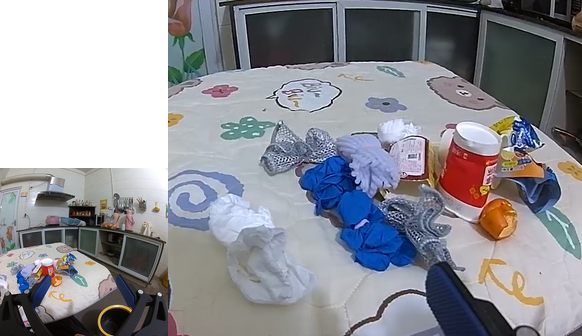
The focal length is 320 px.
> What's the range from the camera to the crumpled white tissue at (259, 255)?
around 209 mm
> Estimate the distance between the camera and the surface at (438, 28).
around 1689 mm
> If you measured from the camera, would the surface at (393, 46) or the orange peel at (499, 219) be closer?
the orange peel at (499, 219)
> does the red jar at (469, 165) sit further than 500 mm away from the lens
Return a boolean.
false
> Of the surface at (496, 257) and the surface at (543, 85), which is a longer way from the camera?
the surface at (543, 85)
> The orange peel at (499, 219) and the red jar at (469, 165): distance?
around 64 mm
